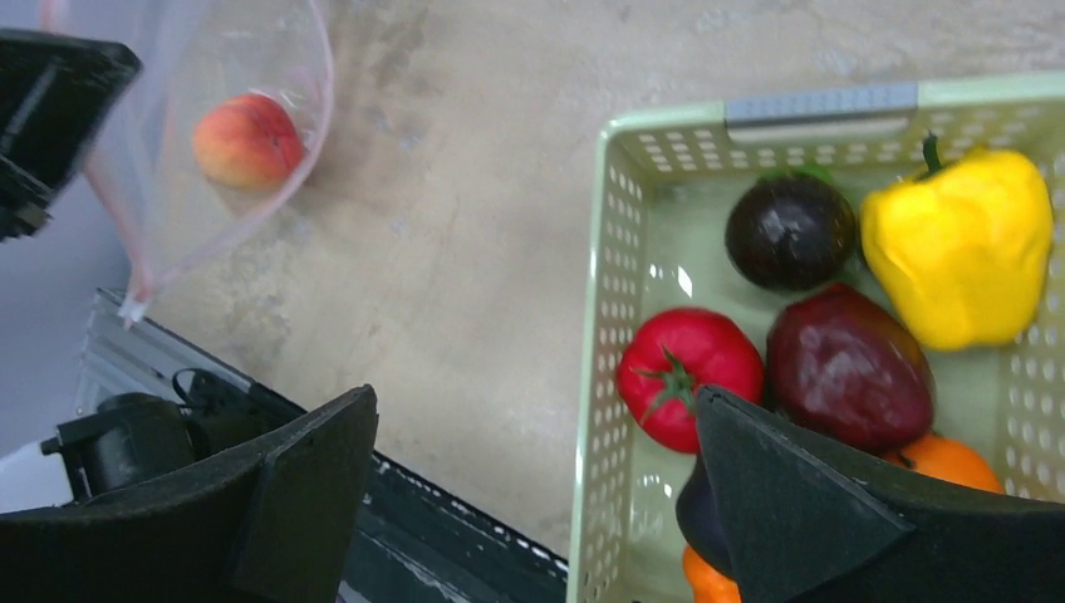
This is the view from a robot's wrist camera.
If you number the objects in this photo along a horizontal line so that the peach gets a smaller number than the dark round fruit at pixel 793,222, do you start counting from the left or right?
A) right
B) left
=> B) left
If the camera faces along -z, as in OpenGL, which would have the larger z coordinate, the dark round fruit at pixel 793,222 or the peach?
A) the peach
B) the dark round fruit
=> B) the dark round fruit
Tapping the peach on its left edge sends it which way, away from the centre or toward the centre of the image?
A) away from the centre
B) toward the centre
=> B) toward the centre
